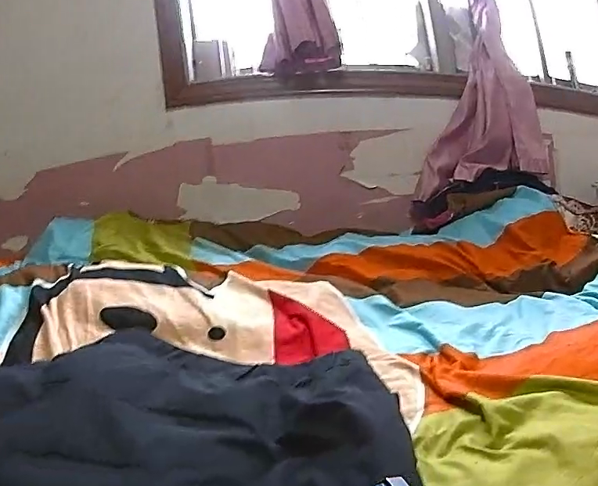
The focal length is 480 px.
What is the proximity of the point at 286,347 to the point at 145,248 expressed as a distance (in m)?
0.66

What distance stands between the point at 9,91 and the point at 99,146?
446mm

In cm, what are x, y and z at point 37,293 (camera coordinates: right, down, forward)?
(-48.2, 8.2, 79.3)

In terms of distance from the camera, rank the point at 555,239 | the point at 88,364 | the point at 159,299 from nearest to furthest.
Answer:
1. the point at 88,364
2. the point at 159,299
3. the point at 555,239

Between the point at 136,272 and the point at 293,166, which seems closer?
the point at 136,272

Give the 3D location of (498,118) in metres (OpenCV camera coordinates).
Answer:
(0.622, -0.393, 1.348)

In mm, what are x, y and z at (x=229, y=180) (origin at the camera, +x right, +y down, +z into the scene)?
(-211, -198, 1497)

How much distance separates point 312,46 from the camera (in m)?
1.35

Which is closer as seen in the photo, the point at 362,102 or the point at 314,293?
the point at 314,293

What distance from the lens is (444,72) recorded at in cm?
145.3

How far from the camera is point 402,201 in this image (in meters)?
1.48

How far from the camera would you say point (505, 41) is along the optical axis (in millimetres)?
1471

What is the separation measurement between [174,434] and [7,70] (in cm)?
169.3

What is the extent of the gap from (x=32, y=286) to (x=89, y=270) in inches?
4.69

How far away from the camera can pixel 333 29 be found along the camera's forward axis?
1329 mm

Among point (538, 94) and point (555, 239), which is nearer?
point (555, 239)

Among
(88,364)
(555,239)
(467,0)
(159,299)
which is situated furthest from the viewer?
(467,0)

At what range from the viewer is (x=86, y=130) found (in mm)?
1485

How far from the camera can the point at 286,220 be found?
4.933ft

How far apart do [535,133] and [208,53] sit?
1057 mm

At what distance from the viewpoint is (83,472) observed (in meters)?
0.23

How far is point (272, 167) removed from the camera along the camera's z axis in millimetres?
1489

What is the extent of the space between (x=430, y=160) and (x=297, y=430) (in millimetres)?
1243
